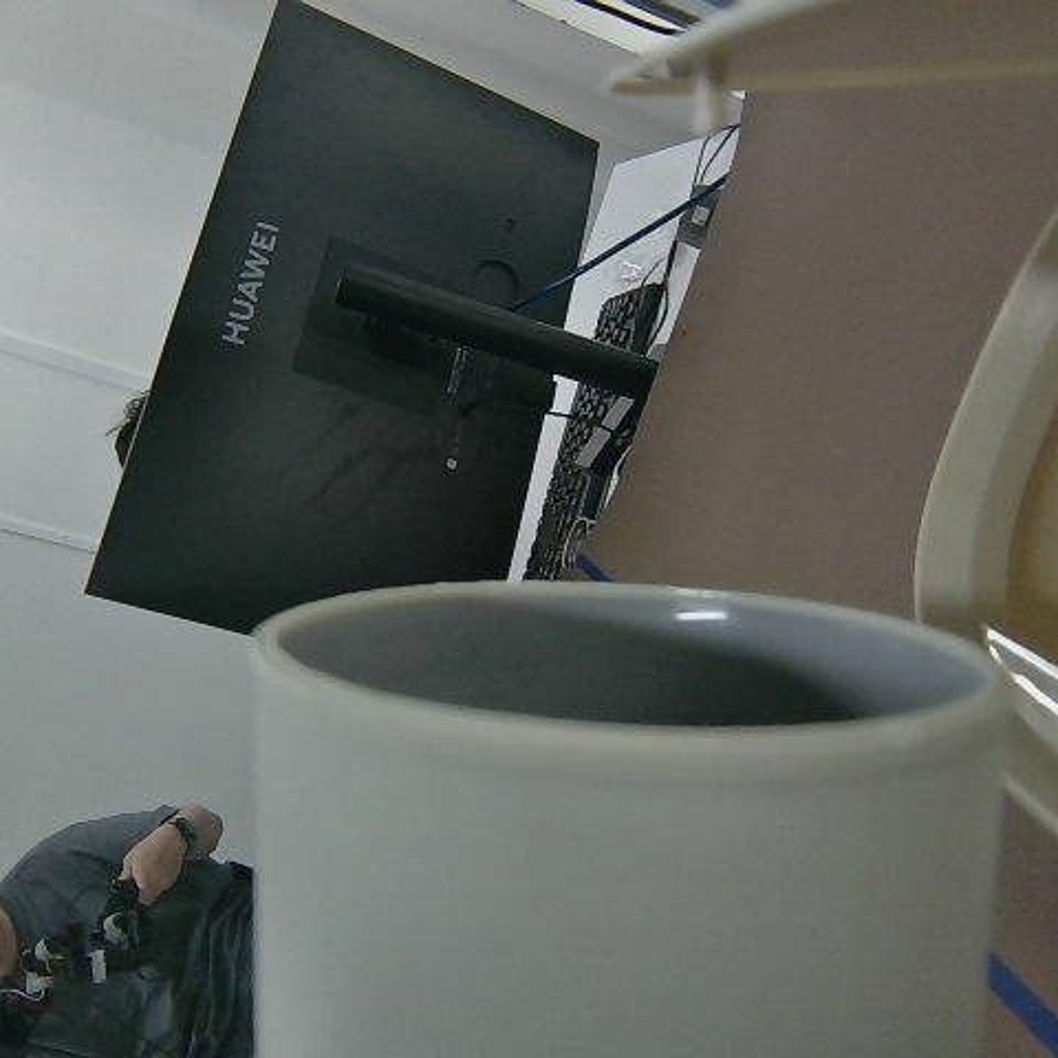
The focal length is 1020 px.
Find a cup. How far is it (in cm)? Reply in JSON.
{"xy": [598, 821], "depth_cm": 9.5}
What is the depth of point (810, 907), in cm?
10.2
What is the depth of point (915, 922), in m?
0.115
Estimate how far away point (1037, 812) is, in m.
0.159
